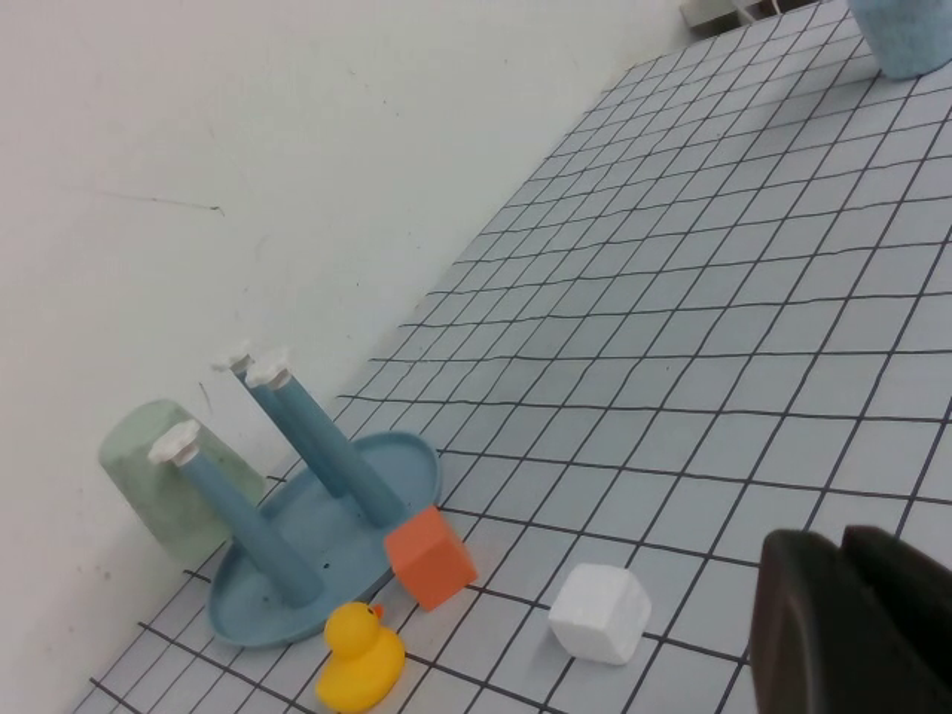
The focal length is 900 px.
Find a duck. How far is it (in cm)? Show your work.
Pixel: (362, 670)
Edge pixels: (331, 654), (401, 666)
Size in pixels = √((401 - 331)² + (666 - 654)²) = 71 px
Physical size ≈ 3.8 cm
Distance = focal length · physical size / size in pixels = 900 · 3.8 / 71 = 48.2 cm
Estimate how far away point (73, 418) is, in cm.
66.3
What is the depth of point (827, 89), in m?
0.812
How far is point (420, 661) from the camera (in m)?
0.485
